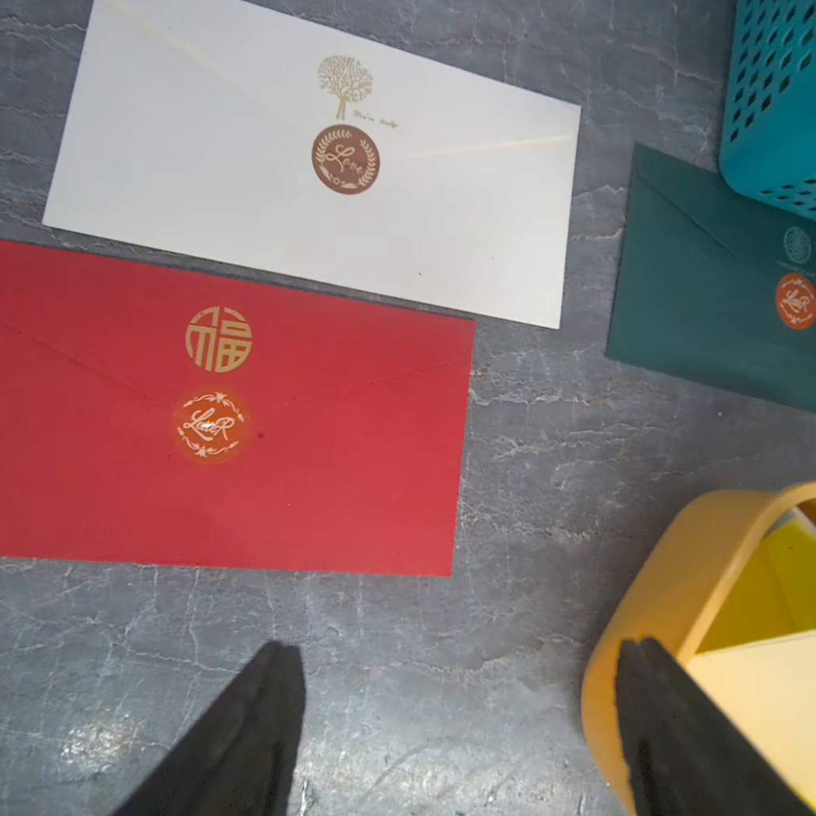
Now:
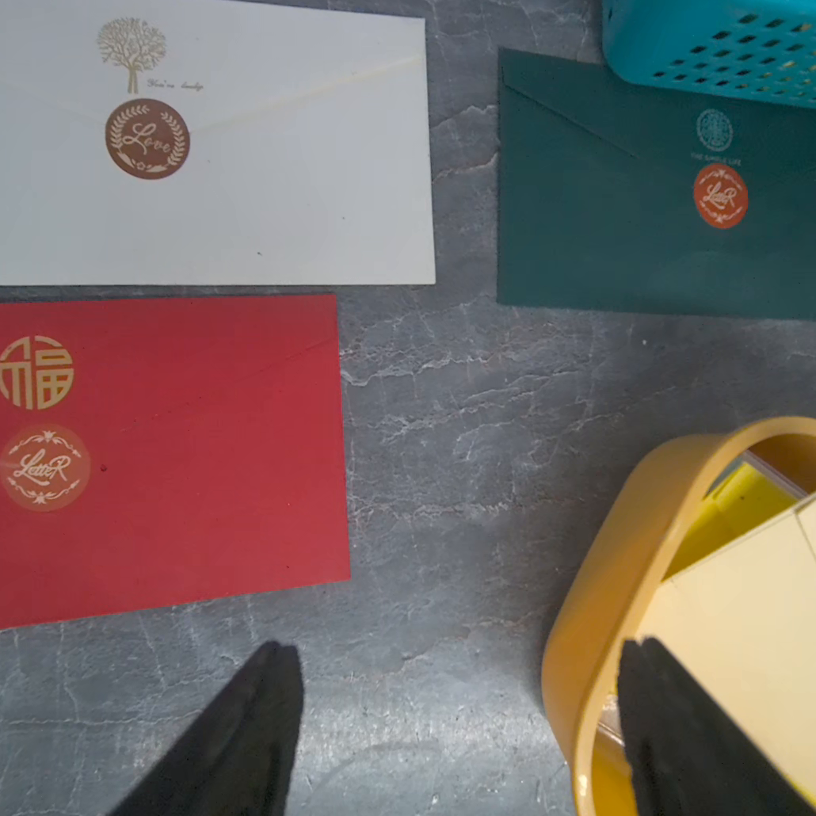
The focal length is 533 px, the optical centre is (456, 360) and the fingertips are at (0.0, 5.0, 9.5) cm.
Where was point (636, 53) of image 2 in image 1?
[751, 171]
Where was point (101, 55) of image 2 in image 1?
[320, 83]
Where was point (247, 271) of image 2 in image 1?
[406, 287]
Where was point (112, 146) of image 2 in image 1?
[316, 160]
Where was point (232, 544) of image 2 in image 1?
[355, 525]
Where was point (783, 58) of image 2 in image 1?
out of view
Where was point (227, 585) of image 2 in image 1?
[345, 561]
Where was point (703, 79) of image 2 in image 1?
[801, 203]
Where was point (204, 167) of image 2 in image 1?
[388, 192]
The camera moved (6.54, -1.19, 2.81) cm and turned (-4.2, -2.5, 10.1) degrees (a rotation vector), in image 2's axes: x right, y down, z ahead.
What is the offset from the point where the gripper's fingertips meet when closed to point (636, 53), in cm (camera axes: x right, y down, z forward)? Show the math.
In image 1: (751, 171)
Lens distortion: small
With the camera's turn undone = (751, 171) rotated by (4.2, 2.5, -10.1) degrees = (749, 66)
Parallax in x = 749 - 636 = 113 px
Pixels from centre = 749 - 456 = 293 px
Depth = (focal length * move right - pixels from centre * move ahead) / parallax = (533 * 6.54 - 293 * 2.81) / 113 = (3485.82 - 823.33) / 113 = 2662.49 / 113 = 23.6 cm
Right of the camera: about 8.0 cm
Down from the camera: about -12.8 cm
Offset = (right, down, depth) - fingertips = (8.0, -12.8, 23.6) - (0.0, 5.0, 9.5) = (8.0, -17.8, 14.1) cm
If I closed now, would that point be between the fingertips? no
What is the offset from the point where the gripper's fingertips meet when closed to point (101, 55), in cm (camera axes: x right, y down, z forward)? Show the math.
In image 1: (320, 83)
Lens distortion: small
With the camera's turn undone = (320, 83) rotated by (4.2, 2.5, -10.1) degrees = (288, 63)
Parallax in x = 288 - 101 = 187 px
Pixels from centre = 288 - 456 = -168 px
Depth = (focal length * move right - pixels from centre * move ahead) / parallax = (533 * 6.54 - (-168) * 2.81) / 187 = (3485.82 - (-472.08)) / 187 = 3957.9 / 187 = 21.2 cm
Right of the camera: about -14.1 cm
Down from the camera: about -11.4 cm
Offset = (right, down, depth) - fingertips = (-14.1, -11.4, 21.2) - (0.0, 5.0, 9.5) = (-14.1, -16.4, 11.7) cm
If I closed now, would that point be between the fingertips? no
